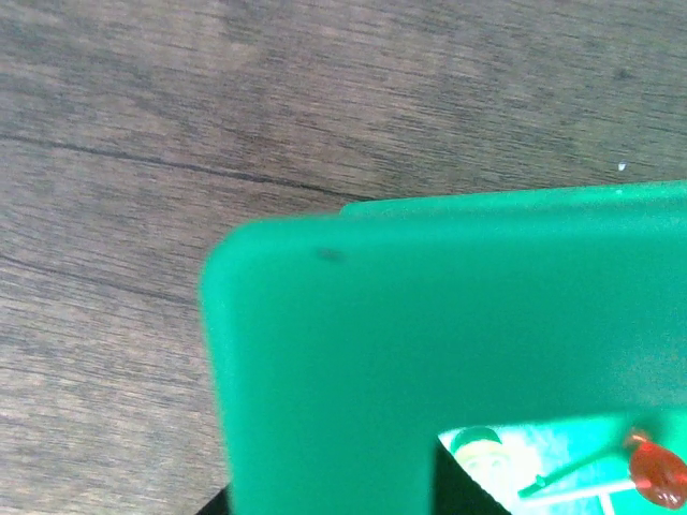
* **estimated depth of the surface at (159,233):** 0.095 metres.
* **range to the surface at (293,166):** 0.093 metres.
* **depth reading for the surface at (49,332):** 0.099 metres.
